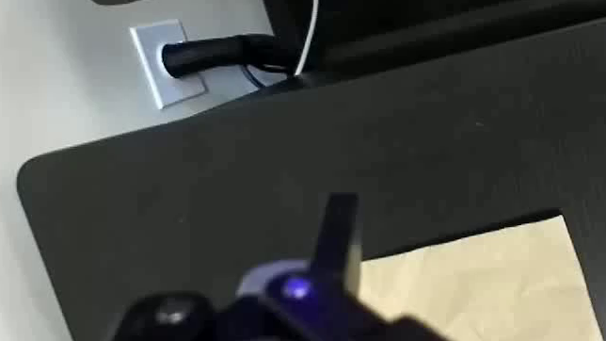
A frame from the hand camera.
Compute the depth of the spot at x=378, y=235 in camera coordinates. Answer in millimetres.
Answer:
497mm
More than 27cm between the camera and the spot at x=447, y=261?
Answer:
yes
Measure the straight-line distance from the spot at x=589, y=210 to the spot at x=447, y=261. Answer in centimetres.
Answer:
10.5cm
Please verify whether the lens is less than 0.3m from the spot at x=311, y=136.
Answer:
no
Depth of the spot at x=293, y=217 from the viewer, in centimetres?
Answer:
51.8cm
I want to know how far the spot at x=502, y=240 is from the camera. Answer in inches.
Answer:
18.3in
